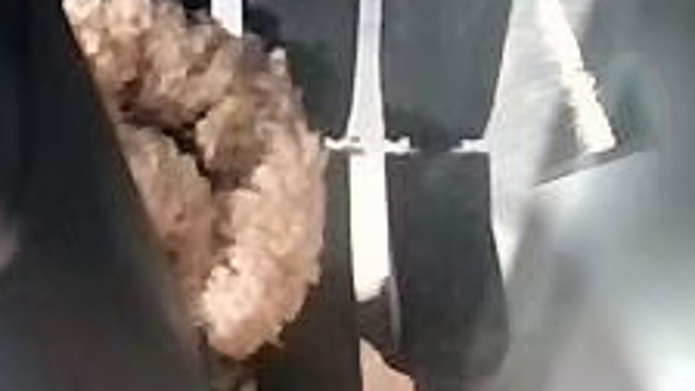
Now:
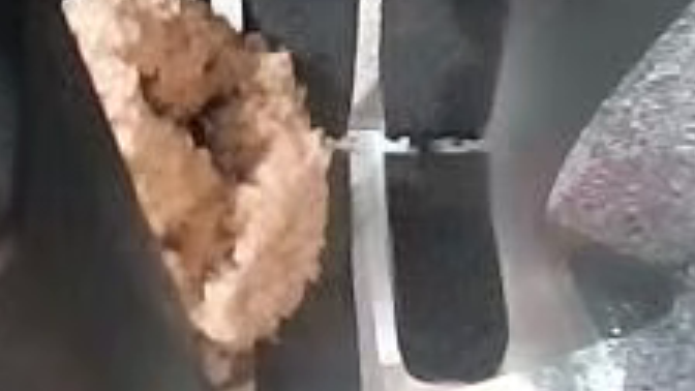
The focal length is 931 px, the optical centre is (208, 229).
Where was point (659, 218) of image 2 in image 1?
out of view
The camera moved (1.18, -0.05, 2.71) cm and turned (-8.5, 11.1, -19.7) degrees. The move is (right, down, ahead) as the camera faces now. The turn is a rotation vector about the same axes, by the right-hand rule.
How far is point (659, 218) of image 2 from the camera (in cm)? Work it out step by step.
In image 1: out of view, so can't triangulate
Depth: about 68.5 cm
